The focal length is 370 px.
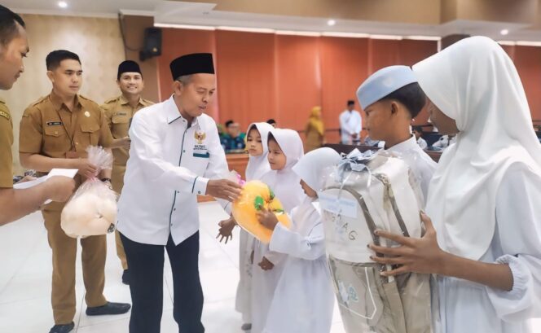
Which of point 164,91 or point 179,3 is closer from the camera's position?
point 179,3

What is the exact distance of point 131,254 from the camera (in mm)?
1740

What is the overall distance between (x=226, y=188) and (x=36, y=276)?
9.07 feet

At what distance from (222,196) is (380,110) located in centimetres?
78

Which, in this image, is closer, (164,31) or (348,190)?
(348,190)

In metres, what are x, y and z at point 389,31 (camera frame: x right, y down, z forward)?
(2.91, -3.30, 8.99)

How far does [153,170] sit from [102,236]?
51.4 inches

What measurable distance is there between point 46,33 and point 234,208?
6650mm

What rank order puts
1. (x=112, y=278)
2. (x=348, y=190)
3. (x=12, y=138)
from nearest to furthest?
(x=348, y=190), (x=12, y=138), (x=112, y=278)

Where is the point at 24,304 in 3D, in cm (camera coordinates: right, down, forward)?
(-190, 106, 285)

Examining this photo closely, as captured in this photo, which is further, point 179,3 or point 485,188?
point 179,3

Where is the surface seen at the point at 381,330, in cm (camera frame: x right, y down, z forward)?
(25, 37, 83)

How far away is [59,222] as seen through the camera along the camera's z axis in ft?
7.75

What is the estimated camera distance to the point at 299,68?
29.0ft

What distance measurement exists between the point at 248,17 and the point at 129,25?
90.4 inches

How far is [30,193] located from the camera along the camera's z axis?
1.17 metres

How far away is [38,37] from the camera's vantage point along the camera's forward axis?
6.47 metres

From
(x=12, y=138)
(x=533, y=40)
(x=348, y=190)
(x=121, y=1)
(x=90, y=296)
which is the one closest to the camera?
(x=348, y=190)

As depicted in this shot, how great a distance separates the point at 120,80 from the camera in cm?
340

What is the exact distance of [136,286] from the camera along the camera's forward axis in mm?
1723

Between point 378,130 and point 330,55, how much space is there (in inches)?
323

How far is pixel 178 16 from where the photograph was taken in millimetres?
7211

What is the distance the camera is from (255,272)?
215 centimetres
